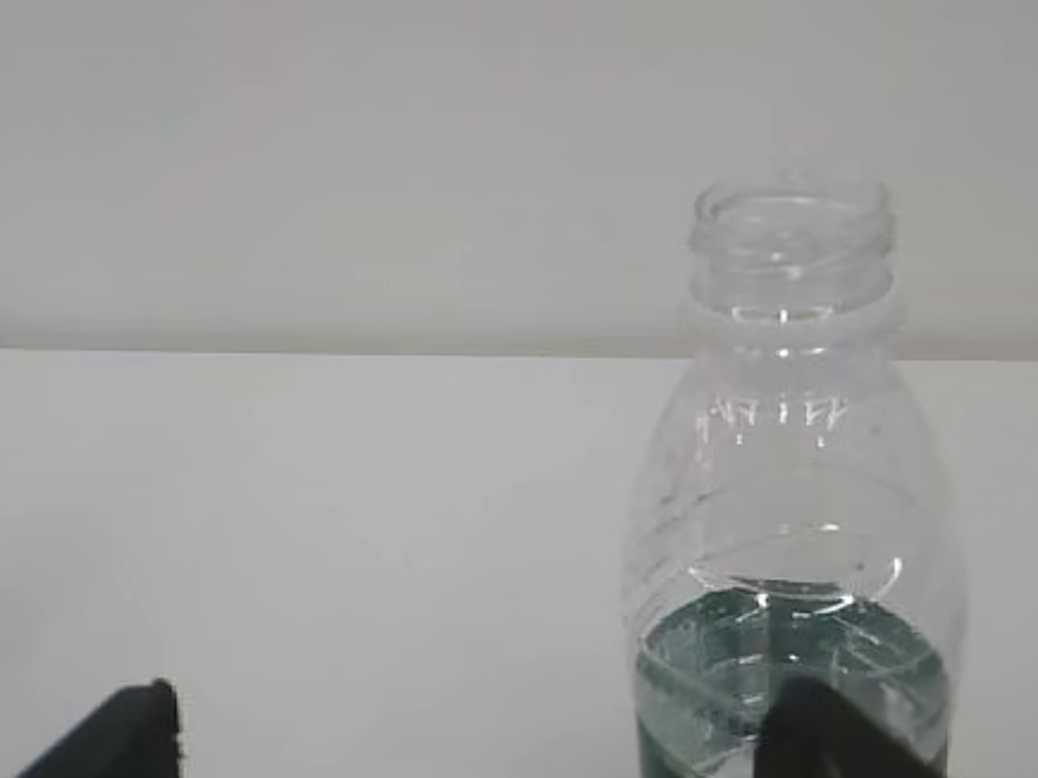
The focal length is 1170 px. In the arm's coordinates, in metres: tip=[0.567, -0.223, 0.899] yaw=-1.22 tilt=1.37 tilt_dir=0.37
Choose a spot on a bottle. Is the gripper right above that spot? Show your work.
Bottle: at (788, 545)
Spot straight below the gripper: below the picture
Error right in the picture ≈ 0.051 m
Error up in the picture ≈ 0.059 m
Picture right, in the arm's axes = (cos(yaw), sin(yaw)) = (cos(-1.22), sin(-1.22)) = (0.344, -0.939)
Picture up, in the arm's axes = (-sin(yaw), cos(yaw)) = (0.939, 0.344)
Move = error right × picture right + error up × picture up = 0.051 × (0.344, -0.939) + 0.059 × (0.939, 0.344) = (0.073, -0.028) m
Target = tip + move = (0.567, -0.223) + (0.073, -0.028) = (0.640, -0.251) m
Distance to move = √(0.073² + (-0.028)²) = 0.078 m
Lined up (within 0.02 m)? 0.078 ≥ 0.02, so no
